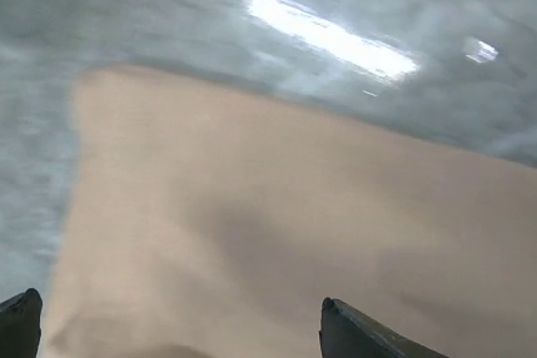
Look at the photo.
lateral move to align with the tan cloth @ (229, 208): 1.8 cm to the right
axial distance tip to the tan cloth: 5.9 cm
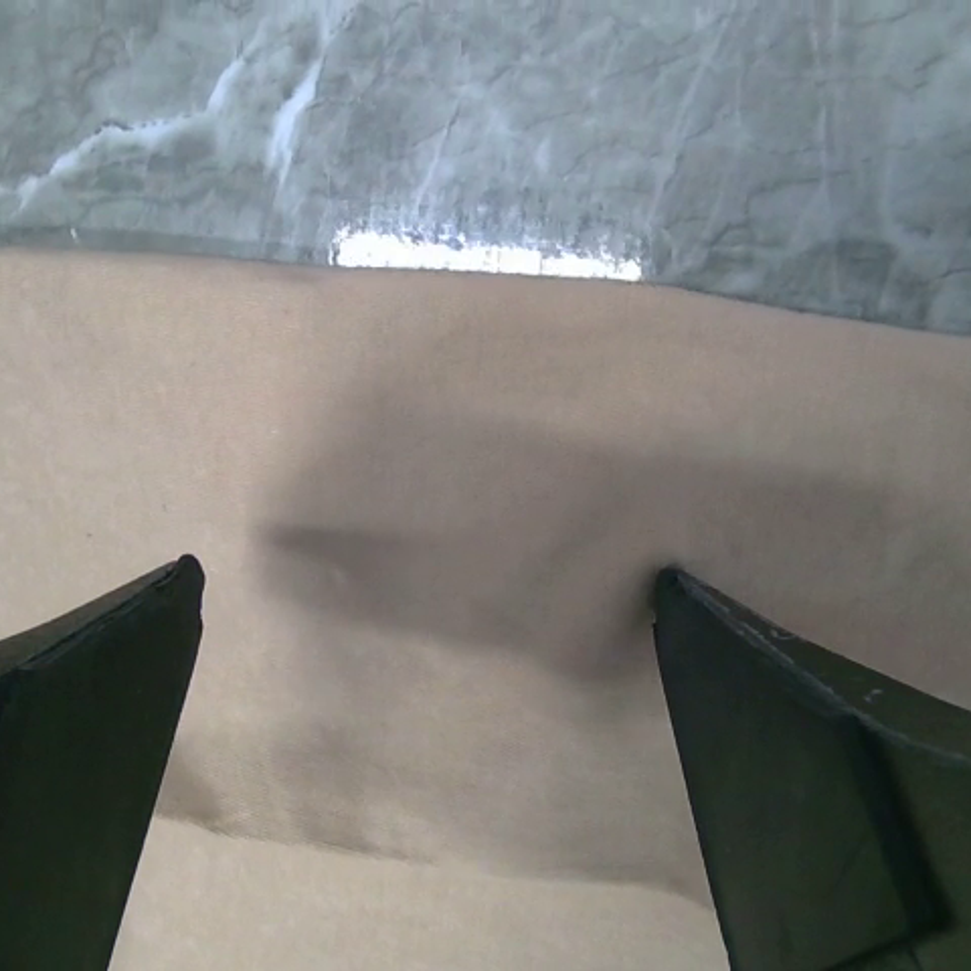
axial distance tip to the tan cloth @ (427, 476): 2.1 cm
